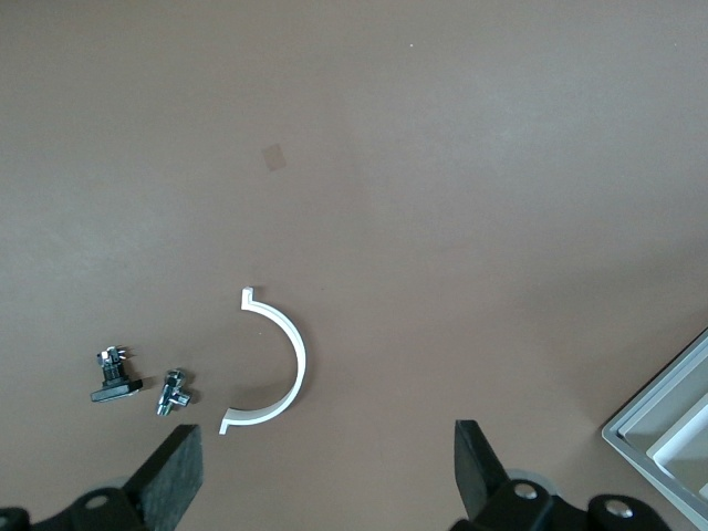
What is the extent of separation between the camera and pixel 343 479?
58.3 cm

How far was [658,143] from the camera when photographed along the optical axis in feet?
1.75

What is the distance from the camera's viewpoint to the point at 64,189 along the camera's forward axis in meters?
0.53

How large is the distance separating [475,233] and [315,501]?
42.1cm

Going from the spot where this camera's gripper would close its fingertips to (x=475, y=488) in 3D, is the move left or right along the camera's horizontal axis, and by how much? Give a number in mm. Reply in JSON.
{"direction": "right", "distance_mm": 44}

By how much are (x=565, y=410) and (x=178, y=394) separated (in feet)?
1.69

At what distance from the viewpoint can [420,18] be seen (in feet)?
1.68

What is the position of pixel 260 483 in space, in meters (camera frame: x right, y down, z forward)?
(-0.133, 0.292, 0.583)

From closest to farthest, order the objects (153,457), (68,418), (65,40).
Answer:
(153,457) → (65,40) → (68,418)

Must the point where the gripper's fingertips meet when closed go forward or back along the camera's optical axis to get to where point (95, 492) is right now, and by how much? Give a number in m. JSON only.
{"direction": "back", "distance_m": 0.058}

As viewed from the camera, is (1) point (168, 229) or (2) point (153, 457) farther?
(1) point (168, 229)

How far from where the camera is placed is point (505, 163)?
53.4 cm

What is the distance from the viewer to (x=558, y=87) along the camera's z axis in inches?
20.59

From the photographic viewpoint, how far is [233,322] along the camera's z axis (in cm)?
55.4

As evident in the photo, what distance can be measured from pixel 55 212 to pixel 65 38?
0.21 metres

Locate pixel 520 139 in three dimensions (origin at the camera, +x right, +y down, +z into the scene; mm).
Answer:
(203, -162, 531)

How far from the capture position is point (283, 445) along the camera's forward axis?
57.6 centimetres

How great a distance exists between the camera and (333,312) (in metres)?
0.56

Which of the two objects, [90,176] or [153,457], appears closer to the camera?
[153,457]

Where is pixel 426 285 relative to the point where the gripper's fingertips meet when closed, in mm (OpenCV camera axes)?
(99, -42, 388)

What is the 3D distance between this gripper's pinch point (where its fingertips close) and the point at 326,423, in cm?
43.4

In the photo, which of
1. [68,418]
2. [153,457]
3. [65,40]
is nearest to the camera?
[153,457]

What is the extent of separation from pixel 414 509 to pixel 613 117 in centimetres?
57.7

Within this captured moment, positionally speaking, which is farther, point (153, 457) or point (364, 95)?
point (364, 95)

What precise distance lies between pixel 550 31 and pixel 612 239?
26.9 cm

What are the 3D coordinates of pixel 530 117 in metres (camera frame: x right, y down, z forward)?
(0.214, -0.189, 0.527)

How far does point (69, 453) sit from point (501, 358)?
1.949 feet
